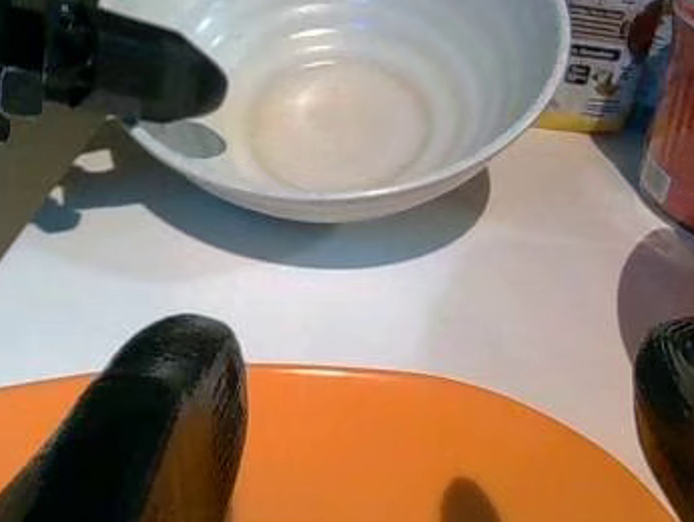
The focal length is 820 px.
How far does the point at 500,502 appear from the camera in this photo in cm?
17.2

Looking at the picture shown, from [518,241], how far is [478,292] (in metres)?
0.043

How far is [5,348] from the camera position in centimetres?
21.6

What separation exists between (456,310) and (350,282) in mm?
36

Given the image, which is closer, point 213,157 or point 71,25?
point 71,25

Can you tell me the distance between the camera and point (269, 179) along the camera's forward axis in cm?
30.0

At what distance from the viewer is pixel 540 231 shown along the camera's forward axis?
0.318 metres

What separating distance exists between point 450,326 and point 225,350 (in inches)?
6.63

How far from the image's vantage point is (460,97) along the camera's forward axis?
12.28 inches

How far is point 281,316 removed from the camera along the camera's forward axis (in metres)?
0.246

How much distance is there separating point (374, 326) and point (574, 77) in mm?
205

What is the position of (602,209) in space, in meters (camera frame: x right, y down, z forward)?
(0.108, -0.022, 0.344)

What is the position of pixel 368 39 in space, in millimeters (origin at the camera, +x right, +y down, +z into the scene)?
(8, -90, 335)

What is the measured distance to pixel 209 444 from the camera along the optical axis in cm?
8.7

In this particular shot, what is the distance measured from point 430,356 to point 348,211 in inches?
2.14

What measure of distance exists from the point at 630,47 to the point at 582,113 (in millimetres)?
38

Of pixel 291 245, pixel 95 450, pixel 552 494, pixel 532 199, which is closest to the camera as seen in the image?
pixel 95 450

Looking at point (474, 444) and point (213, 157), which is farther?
point (213, 157)

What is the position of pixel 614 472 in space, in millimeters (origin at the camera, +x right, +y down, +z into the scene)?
(61, 49, 185)

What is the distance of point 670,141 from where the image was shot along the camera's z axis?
1.107 ft

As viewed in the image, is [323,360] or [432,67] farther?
[432,67]

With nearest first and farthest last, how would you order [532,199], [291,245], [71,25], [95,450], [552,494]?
[95,450] → [552,494] → [71,25] → [291,245] → [532,199]

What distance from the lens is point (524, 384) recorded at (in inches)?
9.40
